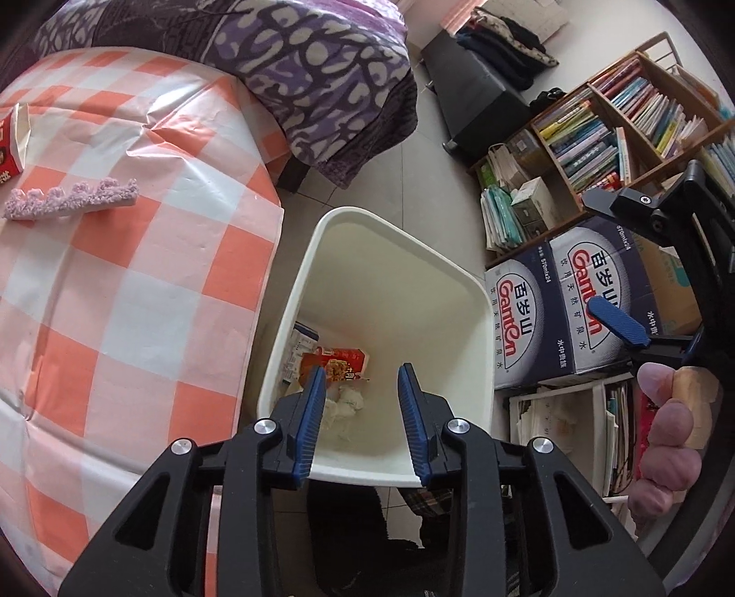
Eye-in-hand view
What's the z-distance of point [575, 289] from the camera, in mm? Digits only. 541
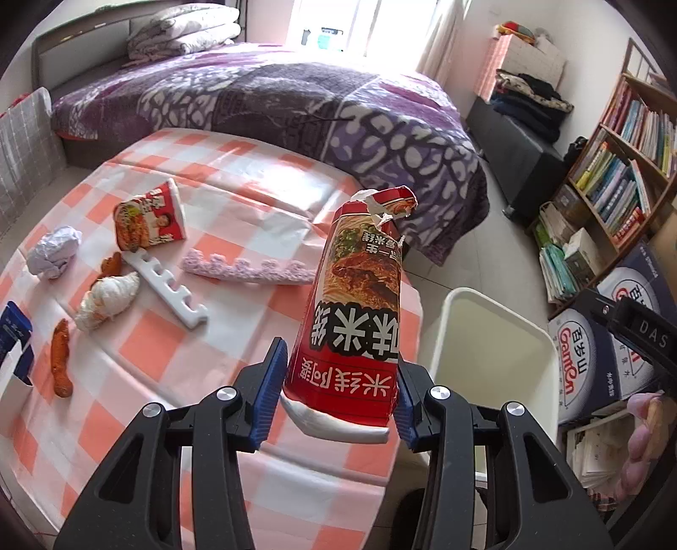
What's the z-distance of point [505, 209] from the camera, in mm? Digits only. 1014
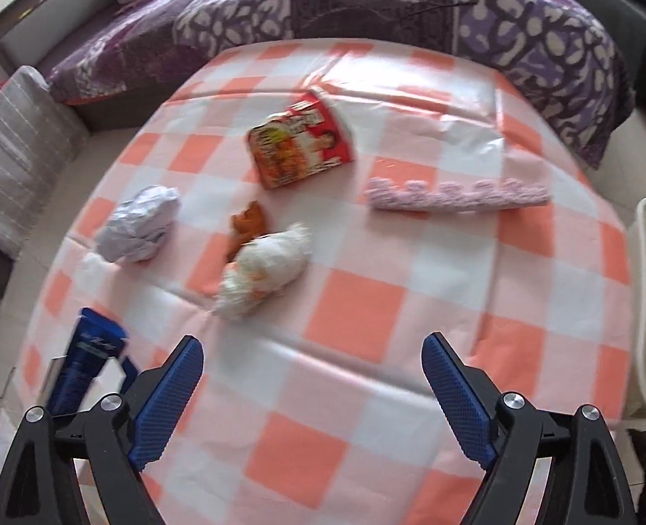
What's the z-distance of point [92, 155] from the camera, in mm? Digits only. 895
